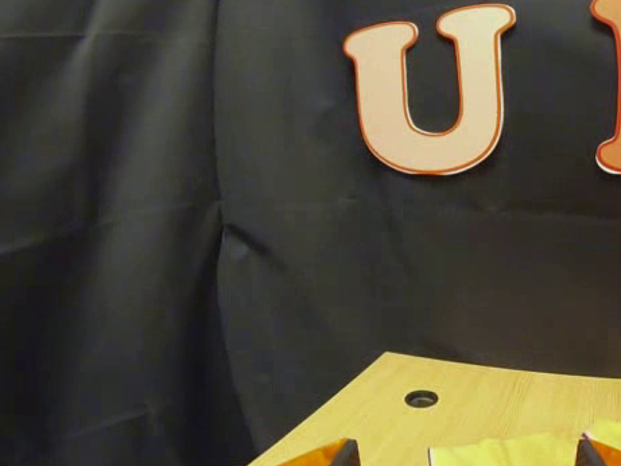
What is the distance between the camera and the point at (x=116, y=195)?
74.6 centimetres
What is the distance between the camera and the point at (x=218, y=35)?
84.4 centimetres
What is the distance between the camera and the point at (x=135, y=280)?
77.2 centimetres
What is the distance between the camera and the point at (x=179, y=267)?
83.7 centimetres
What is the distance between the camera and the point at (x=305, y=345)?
85.4 centimetres
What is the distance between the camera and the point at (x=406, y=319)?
77.1 centimetres
